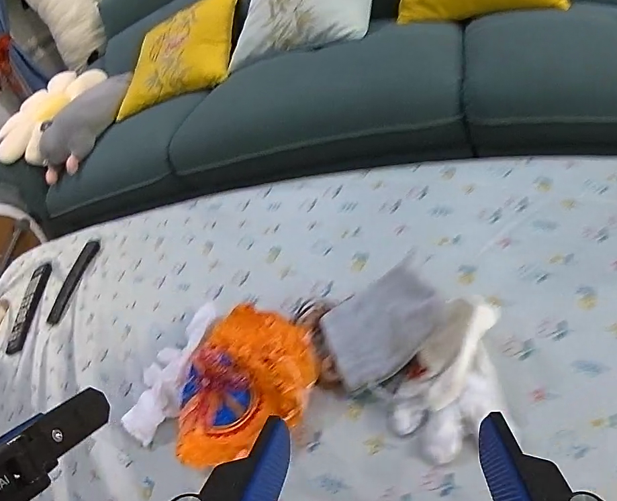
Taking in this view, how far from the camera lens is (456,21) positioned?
90.2cm

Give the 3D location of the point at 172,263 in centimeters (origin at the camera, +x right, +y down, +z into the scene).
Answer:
(-16.4, 1.1, 48.4)

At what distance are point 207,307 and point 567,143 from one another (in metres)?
0.67

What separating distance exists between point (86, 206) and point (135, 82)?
0.42 metres

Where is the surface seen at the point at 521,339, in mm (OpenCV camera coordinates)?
(147, 59, 256)

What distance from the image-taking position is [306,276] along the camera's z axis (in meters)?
0.38

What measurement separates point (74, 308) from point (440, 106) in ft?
2.27

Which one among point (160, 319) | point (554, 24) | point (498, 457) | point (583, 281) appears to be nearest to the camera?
point (498, 457)

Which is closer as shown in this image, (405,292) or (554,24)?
(405,292)

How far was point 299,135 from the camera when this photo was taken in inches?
33.27

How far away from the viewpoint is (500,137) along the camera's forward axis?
2.289 ft

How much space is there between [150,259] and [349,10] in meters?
0.79

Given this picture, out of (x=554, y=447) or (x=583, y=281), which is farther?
(x=583, y=281)

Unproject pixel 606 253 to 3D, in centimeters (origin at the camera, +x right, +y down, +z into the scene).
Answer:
(23.5, -0.7, 27.2)

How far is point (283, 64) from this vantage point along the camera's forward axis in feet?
3.20

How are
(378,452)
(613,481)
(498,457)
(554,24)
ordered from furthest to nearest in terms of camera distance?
(554,24) > (378,452) > (613,481) > (498,457)

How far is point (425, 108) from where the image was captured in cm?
72.8

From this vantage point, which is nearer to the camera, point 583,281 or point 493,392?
point 493,392

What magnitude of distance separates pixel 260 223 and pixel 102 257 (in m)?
0.29

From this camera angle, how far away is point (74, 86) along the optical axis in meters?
1.41

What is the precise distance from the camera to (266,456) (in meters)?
0.10

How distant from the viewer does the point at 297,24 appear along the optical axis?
0.97m

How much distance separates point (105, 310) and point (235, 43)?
1013 mm
